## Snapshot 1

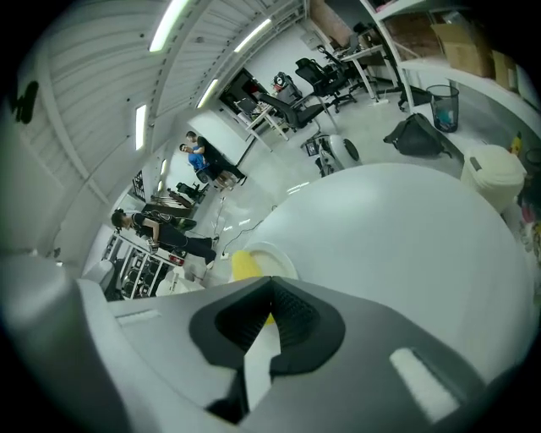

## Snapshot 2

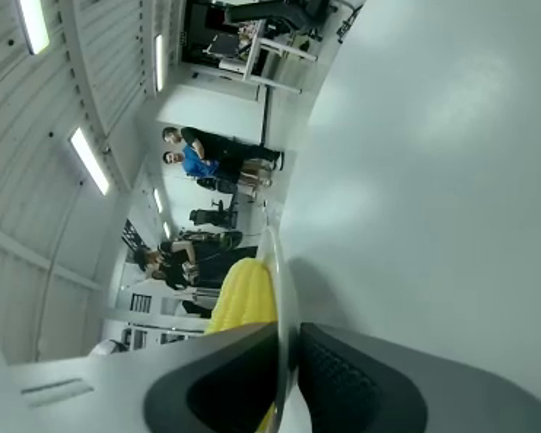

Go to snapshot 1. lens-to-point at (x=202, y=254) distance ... 5 feet
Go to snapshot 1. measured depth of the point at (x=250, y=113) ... 7 feet
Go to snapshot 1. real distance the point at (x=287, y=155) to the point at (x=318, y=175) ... 3 feet
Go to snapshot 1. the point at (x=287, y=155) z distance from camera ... 6 feet
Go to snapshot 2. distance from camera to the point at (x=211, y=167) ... 10 feet
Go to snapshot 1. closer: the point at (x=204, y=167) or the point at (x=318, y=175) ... The point at (x=318, y=175)
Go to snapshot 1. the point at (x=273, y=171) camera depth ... 6 feet
